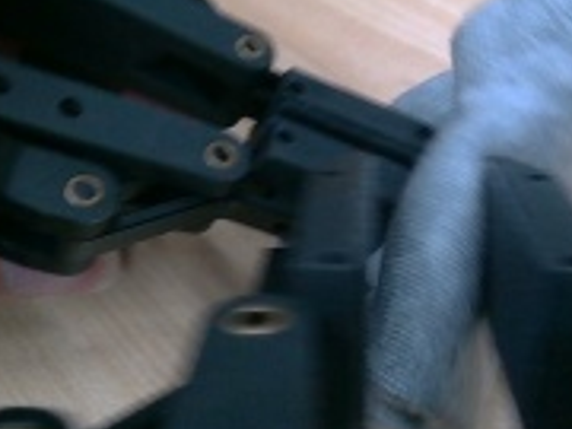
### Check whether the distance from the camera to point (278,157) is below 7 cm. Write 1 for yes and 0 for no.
0

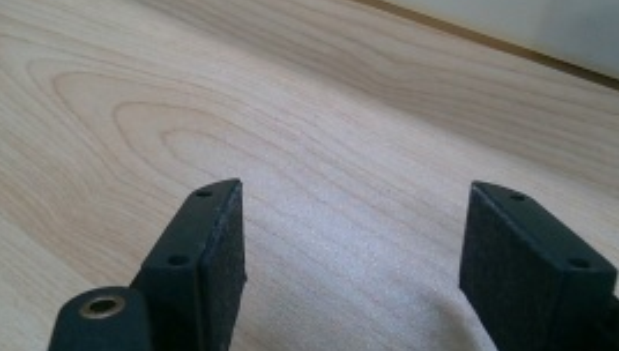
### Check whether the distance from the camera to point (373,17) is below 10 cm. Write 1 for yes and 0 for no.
0

